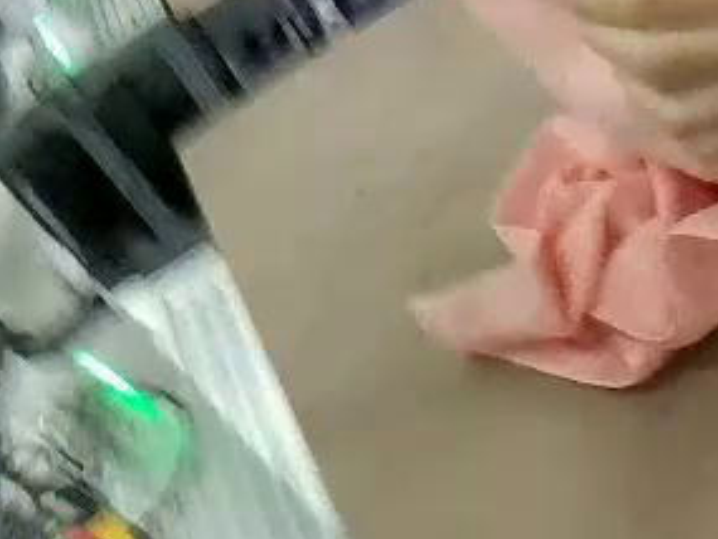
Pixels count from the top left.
[INFO] the towel near [618, 250] camera range: 27 inches
[INFO] 3D distance between the surface at [434, 207] and the towel near [618, 250]: 10 inches
[INFO] the surface at [144, 494] distance to camera: 39 inches
[INFO] the surface at [575, 258] distance from the surface at [545, 371]: 4 inches
[INFO] the surface at [575, 258] camera depth: 27 inches
[INFO] the surface at [195, 26] z-depth: 78 inches
[INFO] distance from camera to the surface at [245, 396]: 41 inches
[INFO] nearer to lens (the surface at [434, 207] / the surface at [545, 371]): the surface at [545, 371]
